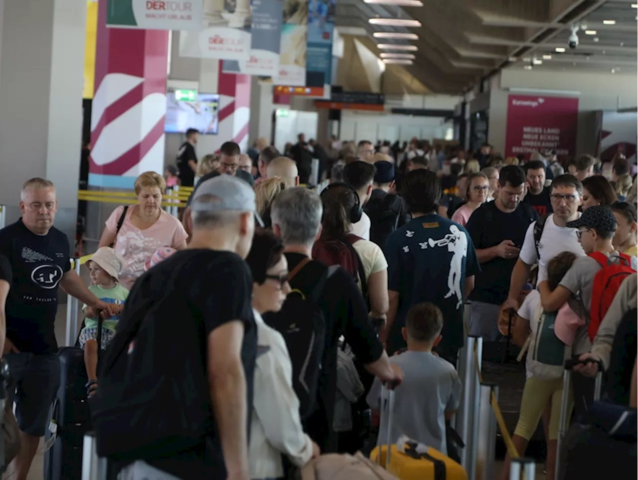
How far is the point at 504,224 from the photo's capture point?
734cm

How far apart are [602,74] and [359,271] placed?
89.0 ft

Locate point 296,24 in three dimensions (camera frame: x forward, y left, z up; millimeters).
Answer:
(22312, 493, 4681)

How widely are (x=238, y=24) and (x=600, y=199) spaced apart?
11.2 metres

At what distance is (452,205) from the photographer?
10.7 metres

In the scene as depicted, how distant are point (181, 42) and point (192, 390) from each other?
14.5 metres

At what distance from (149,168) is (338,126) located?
1895 inches

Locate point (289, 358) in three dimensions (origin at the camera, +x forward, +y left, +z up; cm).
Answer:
(346, 10, -40)

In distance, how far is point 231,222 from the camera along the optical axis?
3088mm

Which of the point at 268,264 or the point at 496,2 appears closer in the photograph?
the point at 268,264

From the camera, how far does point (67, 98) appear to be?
39.4ft

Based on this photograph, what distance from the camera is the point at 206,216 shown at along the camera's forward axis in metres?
3.08

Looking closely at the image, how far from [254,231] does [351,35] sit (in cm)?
5382

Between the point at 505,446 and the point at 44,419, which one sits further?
the point at 505,446

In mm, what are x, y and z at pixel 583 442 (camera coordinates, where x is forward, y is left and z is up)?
(4074, -1052, -803)

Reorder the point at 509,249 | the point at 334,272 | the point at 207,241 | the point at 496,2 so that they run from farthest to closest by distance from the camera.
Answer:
the point at 496,2
the point at 509,249
the point at 334,272
the point at 207,241

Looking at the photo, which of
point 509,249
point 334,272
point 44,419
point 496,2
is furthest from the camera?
point 496,2

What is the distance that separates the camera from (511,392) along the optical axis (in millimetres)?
7742

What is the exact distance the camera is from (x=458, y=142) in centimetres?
4262

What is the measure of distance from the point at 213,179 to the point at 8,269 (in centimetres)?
227

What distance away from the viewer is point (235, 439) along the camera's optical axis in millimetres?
2934

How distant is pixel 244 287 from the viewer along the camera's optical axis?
9.65 feet

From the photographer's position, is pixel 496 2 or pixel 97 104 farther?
pixel 496 2
